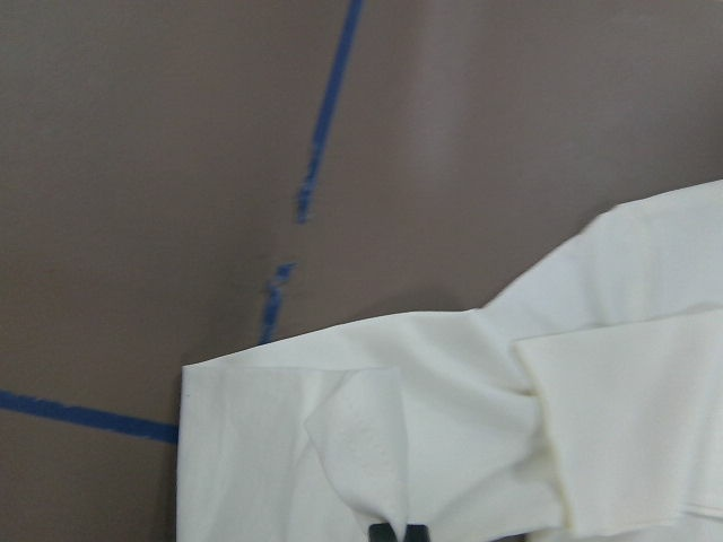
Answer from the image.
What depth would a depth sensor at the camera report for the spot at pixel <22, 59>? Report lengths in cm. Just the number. 33.3
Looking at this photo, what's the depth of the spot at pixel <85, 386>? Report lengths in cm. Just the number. 29.4
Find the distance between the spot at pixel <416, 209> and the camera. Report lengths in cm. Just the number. 35.8
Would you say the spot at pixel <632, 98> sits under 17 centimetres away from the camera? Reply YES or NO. NO.
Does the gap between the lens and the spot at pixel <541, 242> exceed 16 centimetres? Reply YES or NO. YES.
